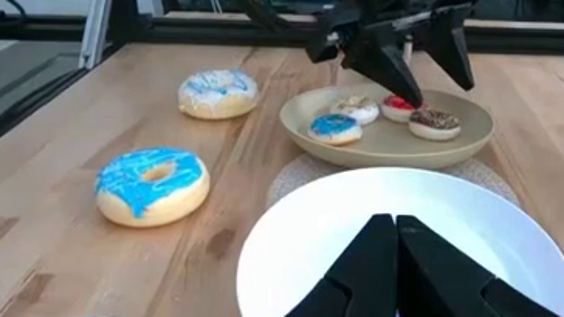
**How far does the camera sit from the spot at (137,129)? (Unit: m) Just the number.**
0.531

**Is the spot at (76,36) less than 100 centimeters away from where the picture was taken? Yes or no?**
yes

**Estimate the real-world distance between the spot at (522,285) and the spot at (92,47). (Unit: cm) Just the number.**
62.0

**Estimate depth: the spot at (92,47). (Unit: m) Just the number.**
0.710

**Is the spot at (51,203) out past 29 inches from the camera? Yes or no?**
no

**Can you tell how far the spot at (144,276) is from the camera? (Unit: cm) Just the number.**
33.9

